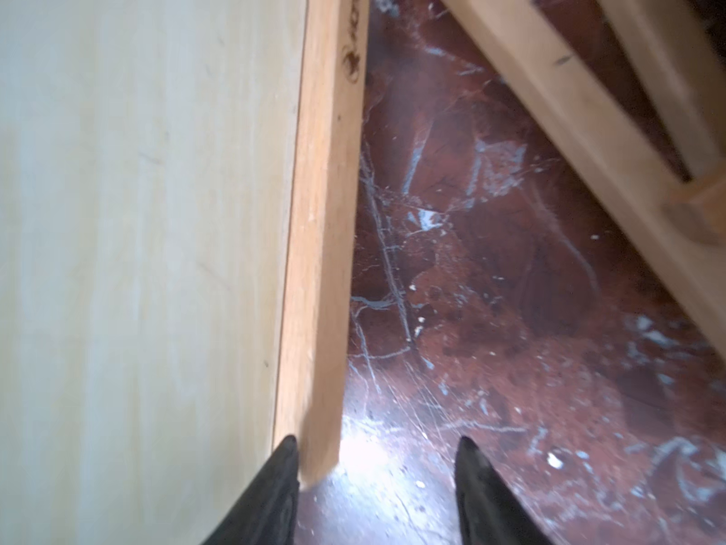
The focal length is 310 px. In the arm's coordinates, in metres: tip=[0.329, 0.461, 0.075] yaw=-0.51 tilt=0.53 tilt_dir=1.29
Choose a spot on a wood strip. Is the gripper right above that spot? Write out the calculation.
Wood strip: pixel (703, 110)
Where the gripper would land: (392, 387)
Offset right in the picture ≈ 0.133 m
Offset up in the picture ≈ 0.118 m
Picture right, in the arm's axes = (cos(yaw), sin(yaw)) = (cos(-0.51), sin(-0.51)) = (0.873, -0.488)
Picture up, in the arm's axes = (-sin(yaw), cos(yaw)) = (0.488, 0.873)
Move = offset right × picture right + offset up × picture up = 0.133 × (0.873, -0.488) + 0.118 × (0.488, 0.873) = (0.174, 0.038) m
New position = tip + move = (0.329, 0.461) + (0.174, 0.038) = (0.503, 0.499) m
Length of the move = √(0.174² + 0.038²) = 0.178 m
Lined up (within 0.02 m)? 0.178 ≥ 0.02, so no
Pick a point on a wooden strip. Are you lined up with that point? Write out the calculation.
Wooden strip: pixel (634, 165)
Where the gripper would land: (392, 387)
Offset right in the picture ≈ 0.096 m
Offset up in the picture ≈ 0.091 m
Picture right, in the arm's axes = (cos(yaw), sin(yaw)) = (cos(-0.51), sin(-0.51)) = (0.873, -0.488)
Picture up, in the arm's axes = (-sin(yaw), cos(yaw)) = (0.488, 0.873)
Move = offset right × picture right + offset up × picture up = 0.096 × (0.873, -0.488) + 0.091 × (0.488, 0.873) = (0.128, 0.033) m
New position = tip + move = (0.329, 0.461) + (0.128, 0.033) = (0.457, 0.494) m
Length of the move = √(0.128² + 0.033²) = 0.132 m
Lined up (within 0.02 m)? 0.132 ≥ 0.02, so no
